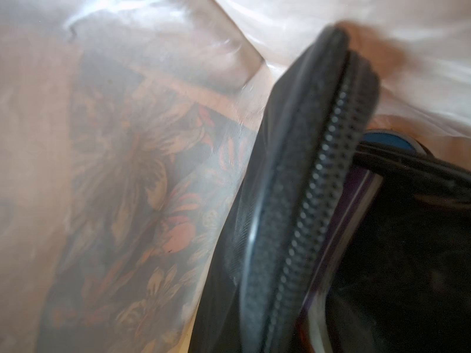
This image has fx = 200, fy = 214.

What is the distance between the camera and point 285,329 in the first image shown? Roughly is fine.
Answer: Approx. 59 mm
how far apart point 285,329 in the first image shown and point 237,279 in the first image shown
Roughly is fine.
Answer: Approx. 23 mm
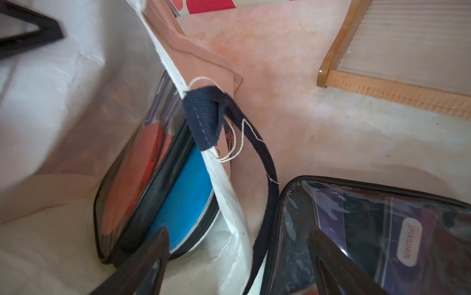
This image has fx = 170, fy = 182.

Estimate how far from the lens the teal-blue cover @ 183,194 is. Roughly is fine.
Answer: Approx. 203 mm
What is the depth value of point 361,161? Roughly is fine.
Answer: Approx. 202 mm
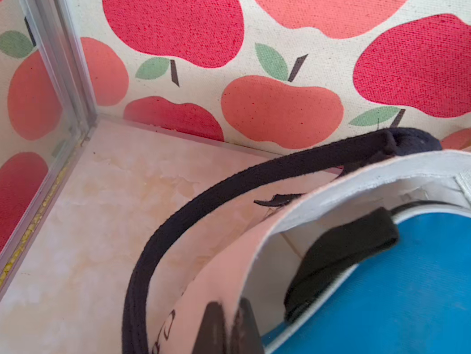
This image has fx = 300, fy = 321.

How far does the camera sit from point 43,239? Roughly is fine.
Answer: Approx. 384 mm
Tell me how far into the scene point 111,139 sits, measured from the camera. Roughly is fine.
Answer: Approx. 475 mm
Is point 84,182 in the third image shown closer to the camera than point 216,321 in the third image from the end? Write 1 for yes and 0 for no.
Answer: 0
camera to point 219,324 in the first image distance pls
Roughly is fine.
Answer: Approx. 63 mm
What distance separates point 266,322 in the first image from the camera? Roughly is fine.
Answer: Approx. 53 mm
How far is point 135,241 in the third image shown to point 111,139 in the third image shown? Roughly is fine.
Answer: Approx. 169 mm
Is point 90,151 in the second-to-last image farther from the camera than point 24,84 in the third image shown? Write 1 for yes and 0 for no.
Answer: 0
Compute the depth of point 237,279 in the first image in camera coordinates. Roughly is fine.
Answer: Approx. 54 mm
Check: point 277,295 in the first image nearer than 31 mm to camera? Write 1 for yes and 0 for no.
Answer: 0
